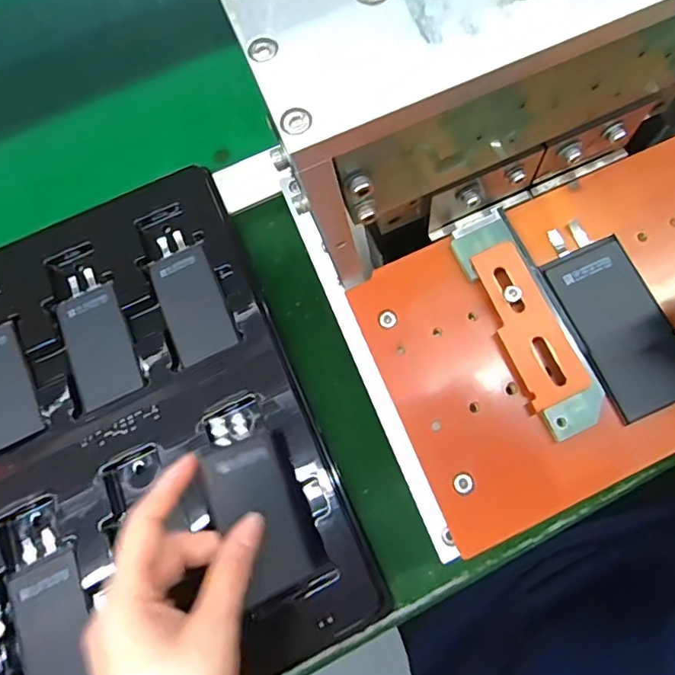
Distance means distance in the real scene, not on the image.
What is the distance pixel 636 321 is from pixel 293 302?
0.23 meters

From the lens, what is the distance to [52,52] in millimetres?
500

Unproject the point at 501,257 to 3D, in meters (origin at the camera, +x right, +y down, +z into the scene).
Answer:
(0.083, -0.041, 0.265)

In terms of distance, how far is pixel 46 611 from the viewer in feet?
1.25

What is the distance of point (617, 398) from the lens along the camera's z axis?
256 millimetres

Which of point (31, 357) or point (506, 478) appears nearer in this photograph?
point (506, 478)

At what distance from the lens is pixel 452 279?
278 mm

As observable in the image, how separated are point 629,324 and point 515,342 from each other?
2.34 inches

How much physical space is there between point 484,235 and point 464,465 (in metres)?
0.11

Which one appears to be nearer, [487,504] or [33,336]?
[487,504]

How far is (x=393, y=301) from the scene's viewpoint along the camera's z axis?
0.925 feet

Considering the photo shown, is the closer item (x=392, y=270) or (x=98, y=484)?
(x=392, y=270)

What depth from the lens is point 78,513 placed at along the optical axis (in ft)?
1.25

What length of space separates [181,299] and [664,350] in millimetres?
310

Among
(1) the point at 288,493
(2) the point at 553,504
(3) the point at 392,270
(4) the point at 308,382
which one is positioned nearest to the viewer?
(2) the point at 553,504

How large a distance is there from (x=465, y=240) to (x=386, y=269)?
1.72 inches

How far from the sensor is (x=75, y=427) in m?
0.40

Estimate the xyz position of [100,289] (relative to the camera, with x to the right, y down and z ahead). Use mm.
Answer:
(-171, -39, 419)

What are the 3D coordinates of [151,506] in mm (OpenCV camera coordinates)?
(-93, 83, 311)

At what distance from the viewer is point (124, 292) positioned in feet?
1.36

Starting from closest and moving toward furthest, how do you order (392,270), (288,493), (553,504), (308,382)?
(553,504)
(392,270)
(288,493)
(308,382)

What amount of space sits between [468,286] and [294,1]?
0.526 ft

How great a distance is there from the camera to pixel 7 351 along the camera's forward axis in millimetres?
414
